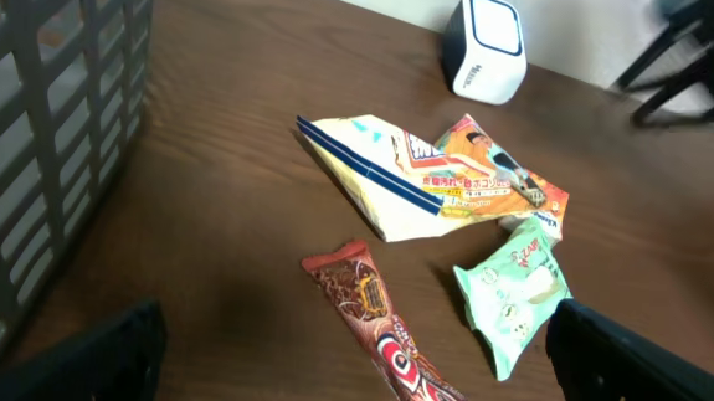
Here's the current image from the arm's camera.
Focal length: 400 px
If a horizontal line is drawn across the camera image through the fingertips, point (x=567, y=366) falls below it.
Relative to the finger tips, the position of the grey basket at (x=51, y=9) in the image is higher.
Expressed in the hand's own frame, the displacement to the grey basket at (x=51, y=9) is 8.9 centimeters to the left, 6.5 centimeters up and 5.8 centimeters forward.
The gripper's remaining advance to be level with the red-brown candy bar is 14.7 centimeters.
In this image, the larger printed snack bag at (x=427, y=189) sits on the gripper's right.
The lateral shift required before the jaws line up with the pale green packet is 11.9 centimeters to the right.
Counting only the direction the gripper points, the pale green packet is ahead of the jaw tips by 16.1 centimeters.
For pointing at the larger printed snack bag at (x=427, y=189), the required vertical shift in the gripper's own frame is down.
